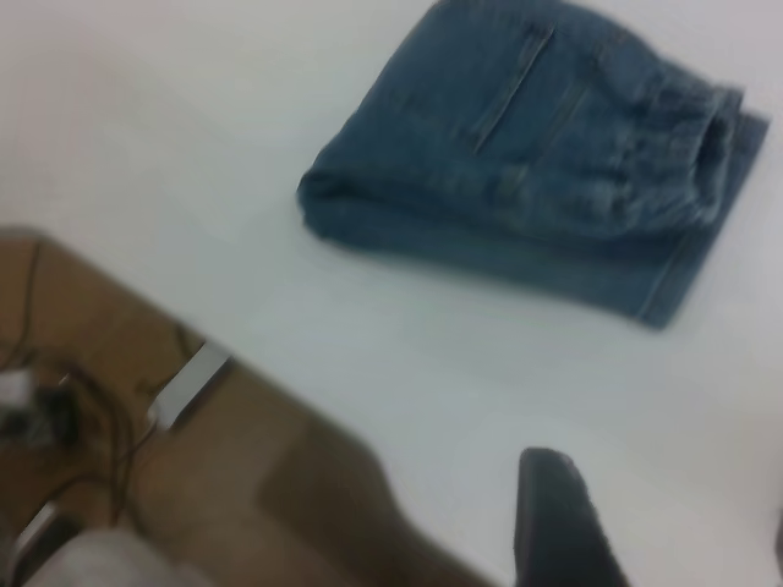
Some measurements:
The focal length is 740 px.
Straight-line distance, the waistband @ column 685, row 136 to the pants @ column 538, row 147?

9.4cm

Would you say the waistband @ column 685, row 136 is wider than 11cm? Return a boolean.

False

